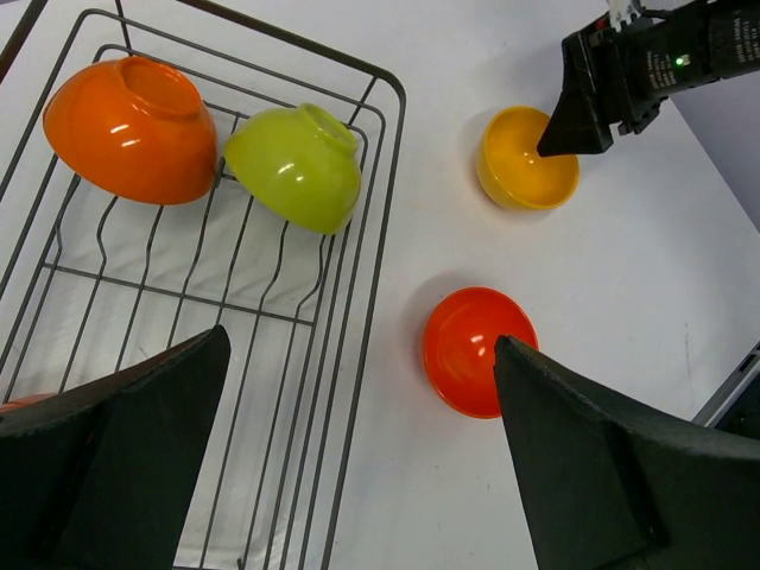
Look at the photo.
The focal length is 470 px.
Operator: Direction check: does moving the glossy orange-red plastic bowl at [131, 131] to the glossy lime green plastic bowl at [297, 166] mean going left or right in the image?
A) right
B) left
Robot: A)
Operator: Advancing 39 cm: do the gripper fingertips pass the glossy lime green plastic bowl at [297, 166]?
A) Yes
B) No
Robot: A)
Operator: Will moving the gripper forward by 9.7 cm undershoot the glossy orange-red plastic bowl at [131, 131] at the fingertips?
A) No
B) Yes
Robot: B)
